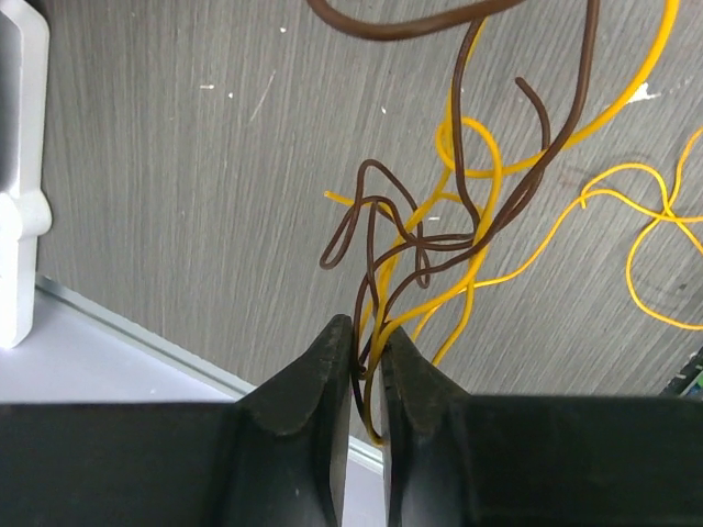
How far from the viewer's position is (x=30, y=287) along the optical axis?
0.478m

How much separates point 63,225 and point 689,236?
18.45 inches

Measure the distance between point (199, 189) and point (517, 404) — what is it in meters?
0.341

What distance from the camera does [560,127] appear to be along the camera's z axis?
23.6cm

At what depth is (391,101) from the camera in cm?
26.4

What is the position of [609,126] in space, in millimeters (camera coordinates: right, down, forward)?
(127, -67, 228)

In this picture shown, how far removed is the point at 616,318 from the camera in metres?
0.269

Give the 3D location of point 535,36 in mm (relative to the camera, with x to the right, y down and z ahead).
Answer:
(88, -108, 223)

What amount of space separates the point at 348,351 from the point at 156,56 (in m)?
0.276

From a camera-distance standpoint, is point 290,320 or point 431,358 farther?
point 290,320

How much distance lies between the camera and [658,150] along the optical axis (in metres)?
0.223

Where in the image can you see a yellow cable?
(674, 220)

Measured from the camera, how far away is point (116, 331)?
510 millimetres

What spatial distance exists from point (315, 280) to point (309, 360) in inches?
9.46

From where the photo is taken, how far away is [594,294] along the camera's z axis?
268 millimetres

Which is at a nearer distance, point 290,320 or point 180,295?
point 290,320

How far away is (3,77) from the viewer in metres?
0.336

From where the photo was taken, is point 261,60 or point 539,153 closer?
point 539,153
